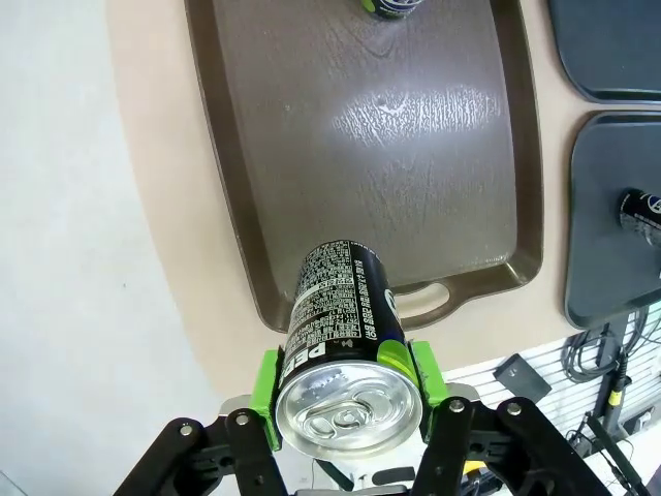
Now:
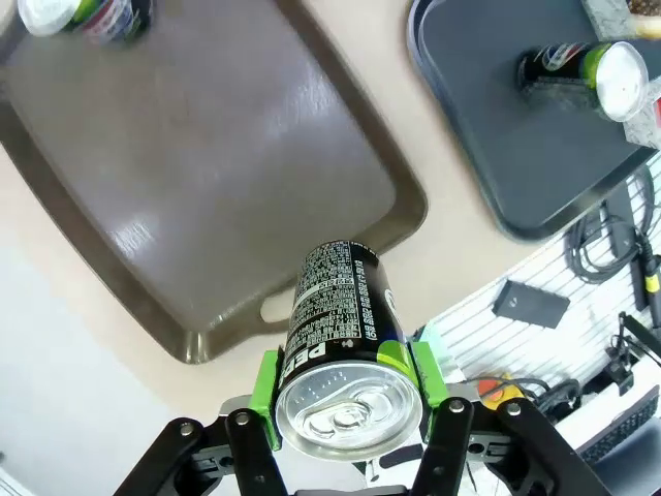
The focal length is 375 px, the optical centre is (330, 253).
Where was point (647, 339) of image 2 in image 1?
[603, 438]
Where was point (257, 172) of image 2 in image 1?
[431, 186]
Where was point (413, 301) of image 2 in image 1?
[479, 341]
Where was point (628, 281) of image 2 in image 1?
[596, 390]
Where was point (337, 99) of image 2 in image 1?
[513, 162]
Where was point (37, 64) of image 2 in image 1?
out of view
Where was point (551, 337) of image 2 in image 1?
hidden
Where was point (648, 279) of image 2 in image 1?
[613, 393]
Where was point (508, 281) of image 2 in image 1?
[516, 354]
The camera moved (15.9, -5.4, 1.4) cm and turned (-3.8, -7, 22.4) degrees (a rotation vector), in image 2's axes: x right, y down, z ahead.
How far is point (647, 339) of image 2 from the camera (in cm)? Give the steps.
Match in image 1: (603, 438)
Lens distortion: too large to triangulate
Depth ≈ 44.4 cm
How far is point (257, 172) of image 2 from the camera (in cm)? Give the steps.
Match in image 1: (431, 186)
Lens distortion: small
Corrected for the turn = (431, 186) rotated by (3.8, 7, -22.4) degrees = (443, 113)
Disparity in x = 443 - 257 = 186 px
Pixels from centre = 443 - 330 = 113 px
Depth = (focal length · move right - pixels from centre · move ahead) / disparity = (375 · 15.9 - 113 · 1.4) / 186 = (5962.5 - 158.2) / 186 = 5804.3 / 186 = 31.2 cm
